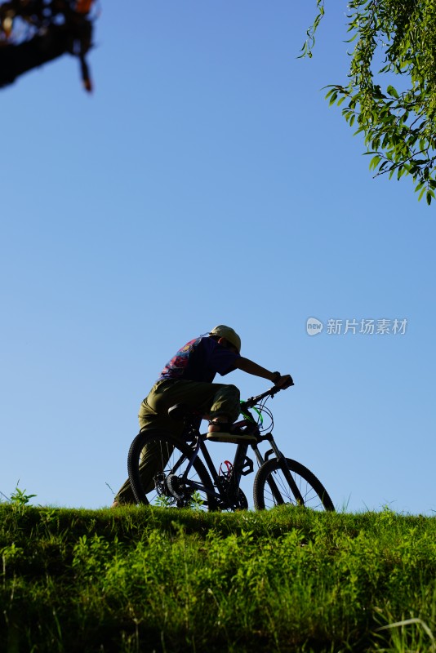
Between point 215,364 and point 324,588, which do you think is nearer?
point 324,588

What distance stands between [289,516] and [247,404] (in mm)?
2310

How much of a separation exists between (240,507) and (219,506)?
1.13ft

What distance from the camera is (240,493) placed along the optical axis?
17.6 metres

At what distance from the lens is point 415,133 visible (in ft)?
74.0

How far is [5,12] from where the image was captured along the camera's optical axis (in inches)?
219

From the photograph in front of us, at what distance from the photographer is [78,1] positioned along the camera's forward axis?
5387 mm

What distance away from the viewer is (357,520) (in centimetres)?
1694

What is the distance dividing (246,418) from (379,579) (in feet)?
21.9

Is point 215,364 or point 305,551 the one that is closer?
point 305,551

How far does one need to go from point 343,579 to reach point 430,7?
13227 millimetres

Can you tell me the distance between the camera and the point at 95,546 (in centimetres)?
1149

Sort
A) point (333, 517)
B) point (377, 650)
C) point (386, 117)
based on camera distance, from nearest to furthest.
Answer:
1. point (377, 650)
2. point (333, 517)
3. point (386, 117)

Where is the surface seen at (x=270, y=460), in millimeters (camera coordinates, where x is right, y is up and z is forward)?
(630, -1607, 17797)

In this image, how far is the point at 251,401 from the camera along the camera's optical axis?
59.4ft

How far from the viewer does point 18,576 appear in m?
11.6

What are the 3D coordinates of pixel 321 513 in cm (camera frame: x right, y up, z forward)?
(118, -214, 1702)

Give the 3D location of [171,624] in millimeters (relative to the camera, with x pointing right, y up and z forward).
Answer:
(-300, -1899, 9492)

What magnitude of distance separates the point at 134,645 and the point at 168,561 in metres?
1.89

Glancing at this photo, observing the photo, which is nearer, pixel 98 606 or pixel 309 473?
pixel 98 606

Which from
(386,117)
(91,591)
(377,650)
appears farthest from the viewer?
(386,117)

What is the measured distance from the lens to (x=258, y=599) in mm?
9953

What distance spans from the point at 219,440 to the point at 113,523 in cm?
287
